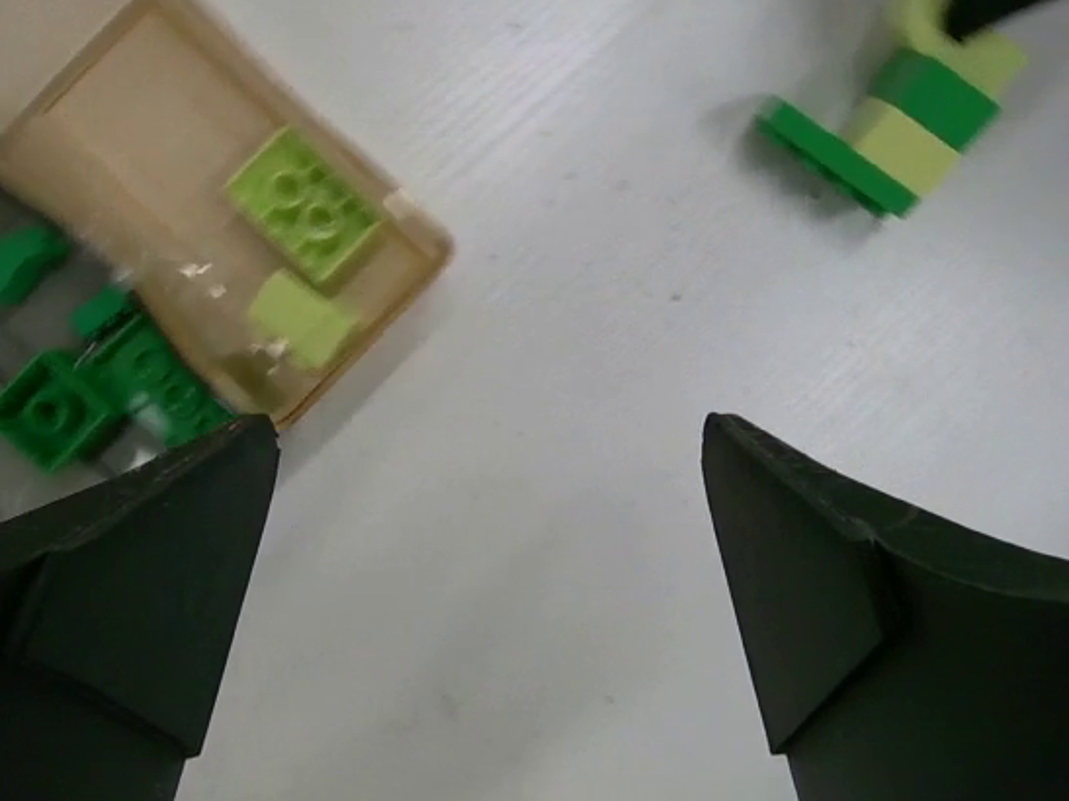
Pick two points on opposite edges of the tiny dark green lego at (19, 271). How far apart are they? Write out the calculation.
Real size ≈ 2.2 cm
Opposite edges: (5, 237), (29, 293)
Size in pixels = √((29 - 5)² + (293 - 237)²) = 61 px
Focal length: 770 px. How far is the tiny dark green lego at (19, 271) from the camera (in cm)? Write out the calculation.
Distance = focal length × real size / size in pixels = 770 × 2.2 / 61 = 27.8 cm
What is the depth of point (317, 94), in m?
0.289
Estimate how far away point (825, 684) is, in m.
0.090
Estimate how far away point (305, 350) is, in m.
0.259
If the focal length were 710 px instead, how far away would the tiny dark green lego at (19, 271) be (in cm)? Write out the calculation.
Distance = focal length × real size / size in pixels = 710 × 2.2 / 61 = 25.6 cm
